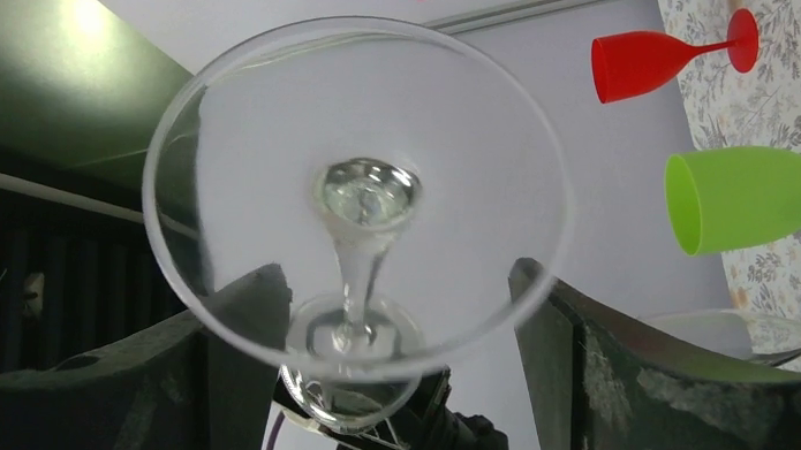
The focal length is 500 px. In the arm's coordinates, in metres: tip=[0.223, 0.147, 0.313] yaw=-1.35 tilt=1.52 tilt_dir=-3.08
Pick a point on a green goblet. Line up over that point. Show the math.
Green goblet: at (749, 193)
Spot straight below the gripper: right of the picture
Offset right in the picture ≈ 0.174 m, after correcting for the viewing angle (in raw pixels, the point is left of the landing spot)
Offset up in the picture ≈ -0.169 m
Picture right, in the arm's axes = (cos(yaw), sin(yaw)) = (cos(-1.35), sin(-1.35)) = (0.219, -0.976)
Picture up, in the arm's axes = (-sin(yaw), cos(yaw)) = (0.976, 0.219)
Move = offset right × picture right + offset up × picture up = 0.174 × (0.219, -0.976) + (-0.169) × (0.976, 0.219) = (-0.127, -0.207) m
New position = tip + move = (0.223, 0.147) + (-0.127, -0.207) = (0.096, -0.060) m
Length of the move = √((-0.127)² + (-0.207)²) = 0.243 m
Lined up already (within 0.02 m)? 0.243 ≥ 0.02, so no
